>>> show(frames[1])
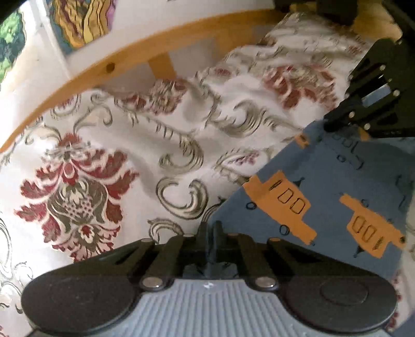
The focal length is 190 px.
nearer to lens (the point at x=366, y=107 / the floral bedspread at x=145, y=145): The point at x=366, y=107.
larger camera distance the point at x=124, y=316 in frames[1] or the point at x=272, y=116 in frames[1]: The point at x=272, y=116 in frames[1].
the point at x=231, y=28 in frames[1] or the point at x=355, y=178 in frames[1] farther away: The point at x=231, y=28 in frames[1].
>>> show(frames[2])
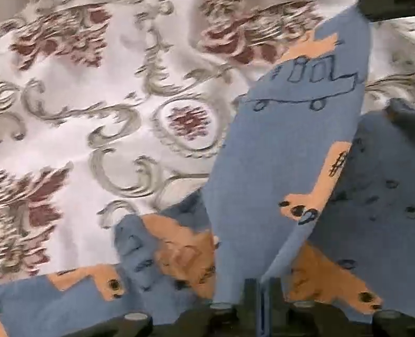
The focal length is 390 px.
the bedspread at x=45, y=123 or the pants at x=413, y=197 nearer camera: The pants.
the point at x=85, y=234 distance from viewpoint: 29.0 cm.
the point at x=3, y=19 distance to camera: 63.5 cm.
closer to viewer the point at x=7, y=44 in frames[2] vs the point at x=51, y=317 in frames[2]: The point at x=51, y=317 in frames[2].
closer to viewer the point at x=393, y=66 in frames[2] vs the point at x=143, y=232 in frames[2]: The point at x=143, y=232 in frames[2].
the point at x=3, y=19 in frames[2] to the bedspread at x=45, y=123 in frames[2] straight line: 37.5 cm.
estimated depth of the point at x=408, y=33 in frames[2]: 33.8 cm.
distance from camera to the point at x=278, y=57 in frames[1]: 32.7 cm.
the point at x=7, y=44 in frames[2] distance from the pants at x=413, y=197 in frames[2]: 51.6 cm.
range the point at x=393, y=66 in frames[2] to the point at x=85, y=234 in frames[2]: 32.4 cm.
